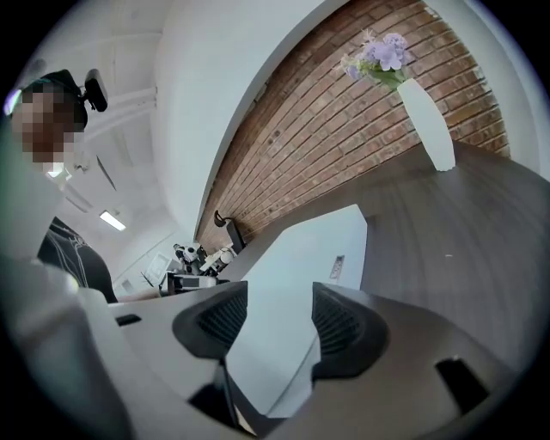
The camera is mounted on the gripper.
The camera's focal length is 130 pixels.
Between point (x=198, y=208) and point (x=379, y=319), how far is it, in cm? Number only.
205.8
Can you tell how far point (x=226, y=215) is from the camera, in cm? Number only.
164.0
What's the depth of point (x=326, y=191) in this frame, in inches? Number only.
28.3
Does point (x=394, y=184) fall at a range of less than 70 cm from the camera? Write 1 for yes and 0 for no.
1
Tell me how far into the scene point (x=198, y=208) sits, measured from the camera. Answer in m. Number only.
1.716
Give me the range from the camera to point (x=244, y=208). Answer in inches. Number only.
51.7
